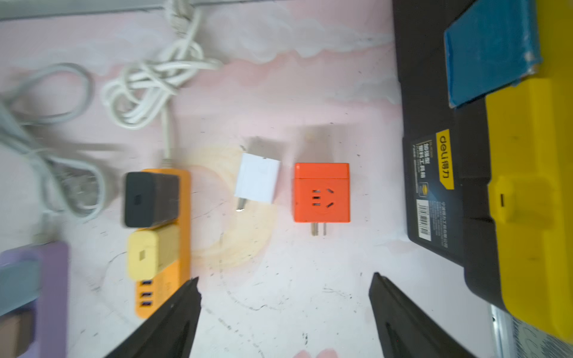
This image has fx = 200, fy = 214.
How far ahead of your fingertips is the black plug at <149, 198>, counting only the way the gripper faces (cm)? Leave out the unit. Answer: 9.5
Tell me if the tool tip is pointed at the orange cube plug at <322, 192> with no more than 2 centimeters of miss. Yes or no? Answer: no
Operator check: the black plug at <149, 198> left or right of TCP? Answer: left
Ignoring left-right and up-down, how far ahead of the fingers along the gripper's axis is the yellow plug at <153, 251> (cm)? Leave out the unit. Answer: 7.8
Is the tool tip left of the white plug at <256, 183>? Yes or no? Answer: no
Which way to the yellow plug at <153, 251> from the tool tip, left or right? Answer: left
